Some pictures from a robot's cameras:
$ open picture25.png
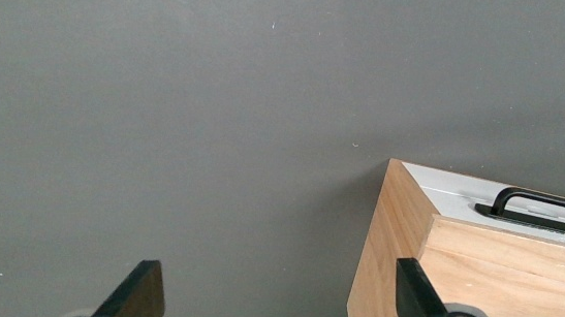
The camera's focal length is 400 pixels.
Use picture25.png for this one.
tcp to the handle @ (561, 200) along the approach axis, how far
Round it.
0.27 m

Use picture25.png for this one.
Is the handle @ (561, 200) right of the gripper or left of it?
right

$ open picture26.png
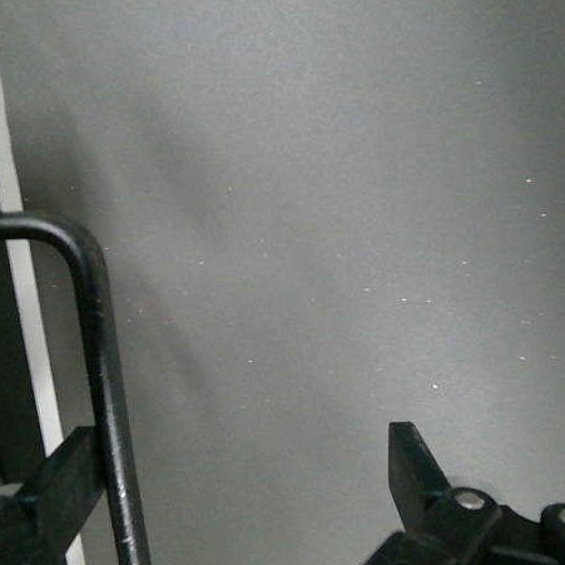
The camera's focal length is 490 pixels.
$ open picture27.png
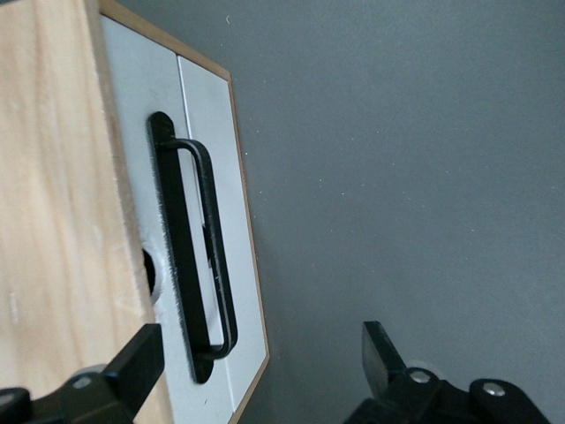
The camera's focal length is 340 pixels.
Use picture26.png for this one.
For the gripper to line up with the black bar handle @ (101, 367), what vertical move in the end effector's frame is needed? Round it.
up: 0.04 m

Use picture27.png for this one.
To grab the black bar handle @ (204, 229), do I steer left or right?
left

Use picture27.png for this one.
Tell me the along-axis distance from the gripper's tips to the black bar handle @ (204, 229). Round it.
0.09 m

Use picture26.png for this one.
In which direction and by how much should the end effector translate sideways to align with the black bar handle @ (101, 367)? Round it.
left: 0.04 m

